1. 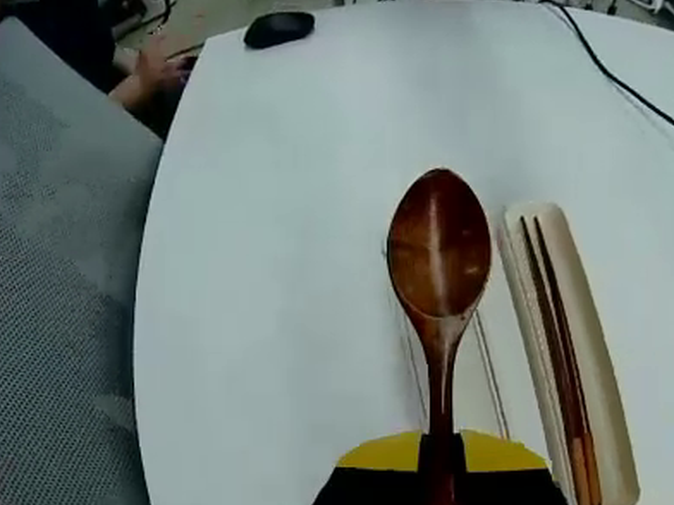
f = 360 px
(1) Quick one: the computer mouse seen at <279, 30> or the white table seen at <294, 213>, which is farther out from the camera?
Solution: the computer mouse
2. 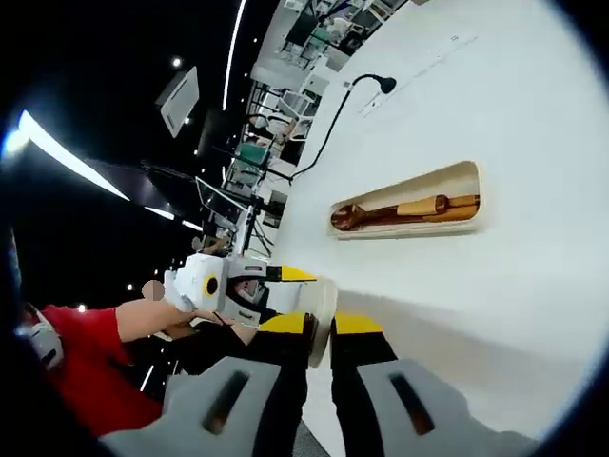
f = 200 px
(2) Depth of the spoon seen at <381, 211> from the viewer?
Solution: approx. 21.1 cm
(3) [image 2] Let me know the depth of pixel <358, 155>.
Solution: approx. 34.7 cm
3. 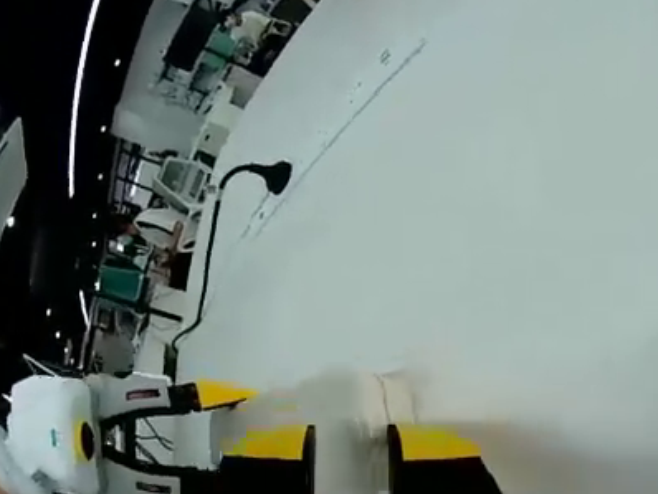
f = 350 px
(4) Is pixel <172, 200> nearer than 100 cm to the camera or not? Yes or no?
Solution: no
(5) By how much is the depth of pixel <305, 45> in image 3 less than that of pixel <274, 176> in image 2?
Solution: 152.9 cm
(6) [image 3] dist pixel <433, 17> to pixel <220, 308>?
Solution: approx. 42.5 cm
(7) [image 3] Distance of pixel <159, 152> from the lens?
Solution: approx. 588.3 cm
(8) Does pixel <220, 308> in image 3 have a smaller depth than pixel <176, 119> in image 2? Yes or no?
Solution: yes
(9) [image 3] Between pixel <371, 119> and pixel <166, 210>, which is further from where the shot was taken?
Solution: pixel <166, 210>
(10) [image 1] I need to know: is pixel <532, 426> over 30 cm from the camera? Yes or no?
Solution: no
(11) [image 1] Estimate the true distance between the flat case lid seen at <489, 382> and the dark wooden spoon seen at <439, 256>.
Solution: approx. 13.0 cm
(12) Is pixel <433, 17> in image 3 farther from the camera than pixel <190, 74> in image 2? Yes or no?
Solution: no
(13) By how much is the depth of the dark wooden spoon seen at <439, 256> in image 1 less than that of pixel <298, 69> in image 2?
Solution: 476.3 cm
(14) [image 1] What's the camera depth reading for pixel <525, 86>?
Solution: approx. 34.0 cm
